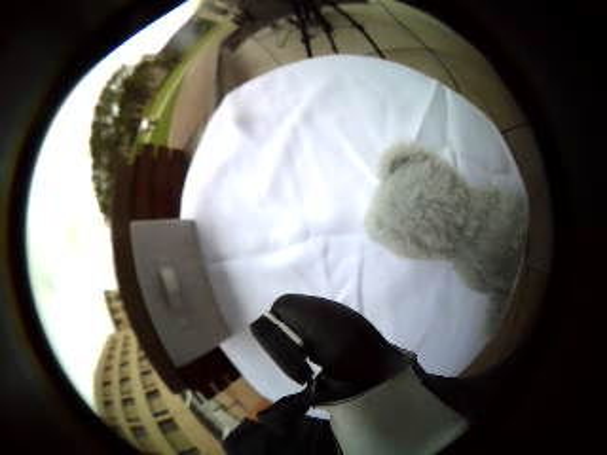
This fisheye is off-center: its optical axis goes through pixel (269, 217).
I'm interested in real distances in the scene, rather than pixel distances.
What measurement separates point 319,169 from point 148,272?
342 mm

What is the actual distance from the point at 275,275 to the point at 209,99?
5.655 ft

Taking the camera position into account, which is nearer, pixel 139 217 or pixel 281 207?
pixel 281 207

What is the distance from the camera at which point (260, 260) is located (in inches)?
7.77

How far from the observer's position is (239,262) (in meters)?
0.221

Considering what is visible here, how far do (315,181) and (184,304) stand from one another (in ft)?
1.066

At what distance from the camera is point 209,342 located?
23.7 cm

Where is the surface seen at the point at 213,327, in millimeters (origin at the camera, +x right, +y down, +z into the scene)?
(-121, 236, 257)

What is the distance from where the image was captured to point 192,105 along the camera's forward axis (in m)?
1.462

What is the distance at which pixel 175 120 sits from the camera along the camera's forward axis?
1889mm

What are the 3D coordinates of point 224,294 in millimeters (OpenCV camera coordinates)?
(-84, 144, 248)

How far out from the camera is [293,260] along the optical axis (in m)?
0.164

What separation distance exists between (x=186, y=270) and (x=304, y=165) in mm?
301

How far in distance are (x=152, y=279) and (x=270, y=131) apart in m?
0.340

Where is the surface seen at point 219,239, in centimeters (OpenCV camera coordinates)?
(-9.1, 4.0, 25.6)

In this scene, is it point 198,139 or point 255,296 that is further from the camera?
point 198,139

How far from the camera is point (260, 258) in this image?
0.198 m

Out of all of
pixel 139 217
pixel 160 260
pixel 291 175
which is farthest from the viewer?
pixel 139 217

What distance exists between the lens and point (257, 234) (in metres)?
0.198

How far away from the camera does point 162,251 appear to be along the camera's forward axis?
0.262 meters

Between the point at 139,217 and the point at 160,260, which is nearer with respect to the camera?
the point at 160,260

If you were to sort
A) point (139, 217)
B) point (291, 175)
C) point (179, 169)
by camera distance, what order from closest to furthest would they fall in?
point (291, 175), point (139, 217), point (179, 169)

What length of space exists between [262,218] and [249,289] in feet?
0.357
